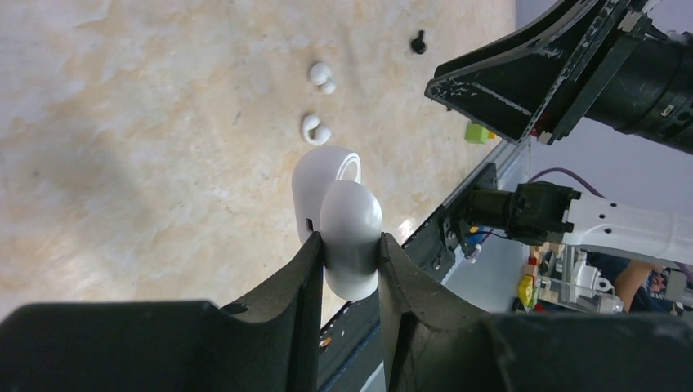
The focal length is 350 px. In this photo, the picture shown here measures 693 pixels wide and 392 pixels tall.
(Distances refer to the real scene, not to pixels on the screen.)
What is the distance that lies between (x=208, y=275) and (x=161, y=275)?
3.4 cm

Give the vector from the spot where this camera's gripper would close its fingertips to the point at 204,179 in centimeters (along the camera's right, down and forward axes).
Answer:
(-10.4, -3.1, 10.0)

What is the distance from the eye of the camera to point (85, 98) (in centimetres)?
19.2

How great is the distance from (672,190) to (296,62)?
29.90 inches

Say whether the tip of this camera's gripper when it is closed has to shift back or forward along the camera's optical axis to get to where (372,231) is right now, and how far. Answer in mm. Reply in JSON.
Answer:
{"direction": "back", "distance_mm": 21}

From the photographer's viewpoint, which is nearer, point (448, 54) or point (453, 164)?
point (448, 54)

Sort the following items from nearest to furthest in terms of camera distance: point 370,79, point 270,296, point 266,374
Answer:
point 266,374 → point 270,296 → point 370,79

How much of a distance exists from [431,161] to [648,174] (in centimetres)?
50.3

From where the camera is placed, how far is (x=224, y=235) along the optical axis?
268 mm

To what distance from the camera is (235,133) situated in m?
0.262

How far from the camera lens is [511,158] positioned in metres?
0.723

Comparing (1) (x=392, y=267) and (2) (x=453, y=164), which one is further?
(2) (x=453, y=164)

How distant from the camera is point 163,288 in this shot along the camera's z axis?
24.0cm

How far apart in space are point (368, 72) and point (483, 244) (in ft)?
1.447

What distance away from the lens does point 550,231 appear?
468mm

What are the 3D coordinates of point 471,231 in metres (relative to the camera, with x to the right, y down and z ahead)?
(0.203, 0.060, 0.599)

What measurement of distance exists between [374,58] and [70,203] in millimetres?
287

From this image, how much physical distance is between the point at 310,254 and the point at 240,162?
17.4 centimetres

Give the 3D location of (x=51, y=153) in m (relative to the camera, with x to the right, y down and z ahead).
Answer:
(-0.159, -0.023, 0.185)

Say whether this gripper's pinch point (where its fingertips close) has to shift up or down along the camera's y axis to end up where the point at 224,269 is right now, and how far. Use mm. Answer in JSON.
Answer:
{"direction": "down", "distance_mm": 37}

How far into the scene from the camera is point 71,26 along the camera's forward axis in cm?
18.3

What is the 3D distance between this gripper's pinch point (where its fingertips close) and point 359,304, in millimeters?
281

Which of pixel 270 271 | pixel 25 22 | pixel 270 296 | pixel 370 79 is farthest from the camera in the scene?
pixel 370 79

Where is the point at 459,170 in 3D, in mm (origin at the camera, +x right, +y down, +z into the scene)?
(168, -40, 552)

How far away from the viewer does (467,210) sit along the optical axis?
56.7 cm

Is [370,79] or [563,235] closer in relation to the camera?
[370,79]

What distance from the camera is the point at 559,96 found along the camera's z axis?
22.8cm
